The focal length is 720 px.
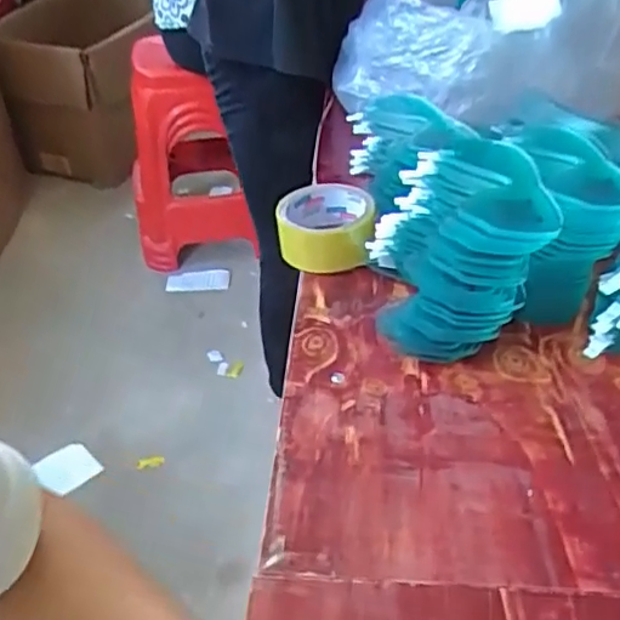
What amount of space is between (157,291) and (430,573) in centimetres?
147.9

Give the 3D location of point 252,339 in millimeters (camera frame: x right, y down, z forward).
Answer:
(-125, 64, 1568)

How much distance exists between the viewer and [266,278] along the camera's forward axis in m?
1.156

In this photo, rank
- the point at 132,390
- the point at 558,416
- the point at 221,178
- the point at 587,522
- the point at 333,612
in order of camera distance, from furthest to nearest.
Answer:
the point at 221,178 → the point at 132,390 → the point at 558,416 → the point at 587,522 → the point at 333,612

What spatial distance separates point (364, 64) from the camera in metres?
0.902

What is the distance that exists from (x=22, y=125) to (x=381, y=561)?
2.029 meters

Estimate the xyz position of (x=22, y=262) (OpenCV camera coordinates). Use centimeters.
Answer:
(-76.7, -12.6, 192.7)

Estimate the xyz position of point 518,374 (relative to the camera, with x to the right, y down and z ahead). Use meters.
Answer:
(0.165, 0.051, 0.562)

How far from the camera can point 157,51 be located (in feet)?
5.351

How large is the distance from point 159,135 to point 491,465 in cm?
135.6

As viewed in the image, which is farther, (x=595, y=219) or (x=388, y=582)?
(x=595, y=219)

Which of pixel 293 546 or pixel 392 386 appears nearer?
pixel 293 546

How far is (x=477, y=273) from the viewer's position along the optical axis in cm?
52.9

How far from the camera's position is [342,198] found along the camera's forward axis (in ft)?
2.315

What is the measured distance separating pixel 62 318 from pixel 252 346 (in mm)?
624

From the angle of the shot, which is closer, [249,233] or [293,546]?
[293,546]

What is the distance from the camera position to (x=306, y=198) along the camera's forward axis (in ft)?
2.373

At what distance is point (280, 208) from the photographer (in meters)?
0.689

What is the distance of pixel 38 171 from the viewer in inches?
85.57

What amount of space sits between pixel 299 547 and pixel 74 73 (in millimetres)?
1837

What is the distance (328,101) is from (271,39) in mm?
112

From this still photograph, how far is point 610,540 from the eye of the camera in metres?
0.443

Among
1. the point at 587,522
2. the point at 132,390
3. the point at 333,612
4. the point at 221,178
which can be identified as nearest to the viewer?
the point at 333,612
